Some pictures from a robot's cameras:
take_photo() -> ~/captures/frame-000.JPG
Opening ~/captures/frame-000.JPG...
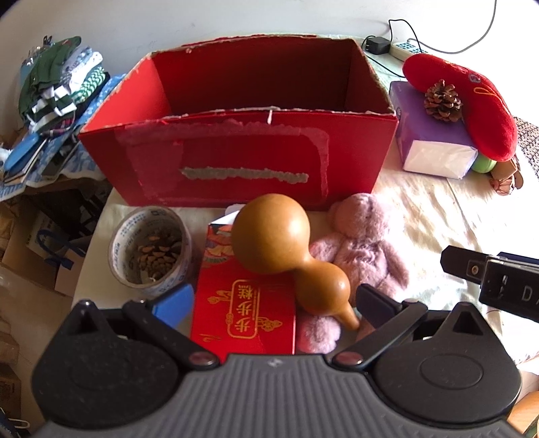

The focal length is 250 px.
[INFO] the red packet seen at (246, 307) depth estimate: 7.1 inches
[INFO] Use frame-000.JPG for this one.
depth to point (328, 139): 7.0 inches
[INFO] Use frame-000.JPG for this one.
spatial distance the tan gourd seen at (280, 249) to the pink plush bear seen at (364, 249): 3.2 inches
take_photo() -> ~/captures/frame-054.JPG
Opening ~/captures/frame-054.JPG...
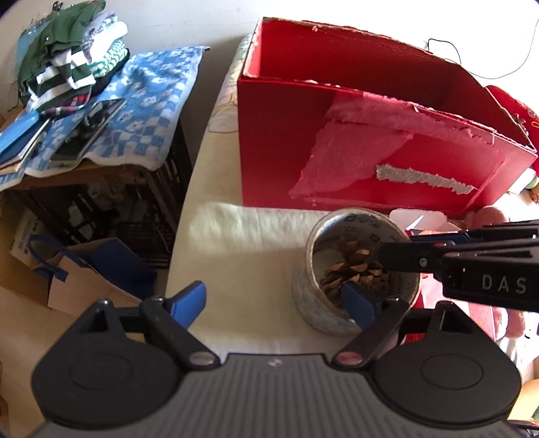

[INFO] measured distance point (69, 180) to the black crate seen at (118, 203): 34.8 inches
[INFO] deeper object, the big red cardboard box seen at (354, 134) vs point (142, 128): point (142, 128)
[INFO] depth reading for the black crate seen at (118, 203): 41.0 inches
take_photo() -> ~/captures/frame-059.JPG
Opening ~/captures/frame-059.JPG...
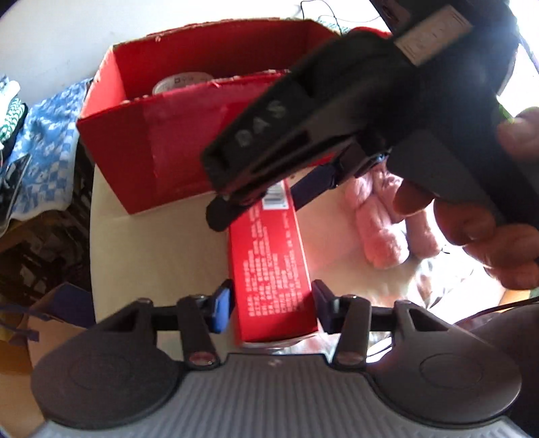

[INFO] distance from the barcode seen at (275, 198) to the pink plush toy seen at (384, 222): 4.7 inches
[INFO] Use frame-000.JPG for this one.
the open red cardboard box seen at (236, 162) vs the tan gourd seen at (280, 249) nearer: the tan gourd
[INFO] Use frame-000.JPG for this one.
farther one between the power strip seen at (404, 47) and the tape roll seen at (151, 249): the power strip
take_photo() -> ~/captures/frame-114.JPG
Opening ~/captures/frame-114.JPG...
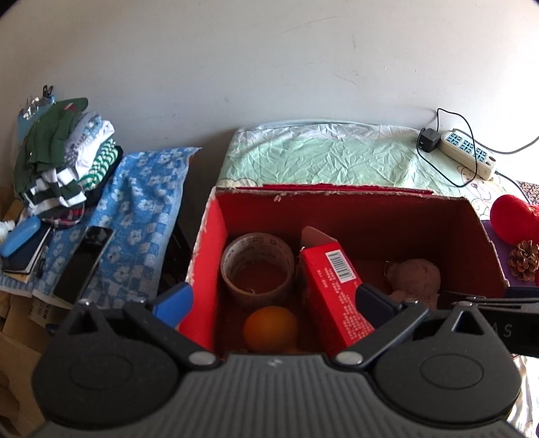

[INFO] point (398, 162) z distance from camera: 18.7 inches
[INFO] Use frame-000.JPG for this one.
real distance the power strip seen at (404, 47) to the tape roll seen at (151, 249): 27.0 inches
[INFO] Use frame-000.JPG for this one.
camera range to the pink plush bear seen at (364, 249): 7.7 inches
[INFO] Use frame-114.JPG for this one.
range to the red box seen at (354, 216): 10.1 inches
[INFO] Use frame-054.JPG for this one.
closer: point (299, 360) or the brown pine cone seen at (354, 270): point (299, 360)
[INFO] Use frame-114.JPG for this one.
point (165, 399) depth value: 1.6 inches
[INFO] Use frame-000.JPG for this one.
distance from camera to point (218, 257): 7.9 inches
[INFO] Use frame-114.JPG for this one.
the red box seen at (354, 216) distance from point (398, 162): 12.0 inches
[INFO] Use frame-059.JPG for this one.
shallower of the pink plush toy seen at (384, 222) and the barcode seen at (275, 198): the barcode
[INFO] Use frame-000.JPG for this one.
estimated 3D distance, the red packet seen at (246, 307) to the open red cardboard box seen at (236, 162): 4.6 inches
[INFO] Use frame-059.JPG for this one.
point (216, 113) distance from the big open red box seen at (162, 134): 1.8 inches
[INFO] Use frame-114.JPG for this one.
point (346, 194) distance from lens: 9.1 inches
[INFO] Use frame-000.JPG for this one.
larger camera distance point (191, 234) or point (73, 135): point (73, 135)
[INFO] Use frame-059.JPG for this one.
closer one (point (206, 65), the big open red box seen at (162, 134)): the big open red box seen at (162, 134)
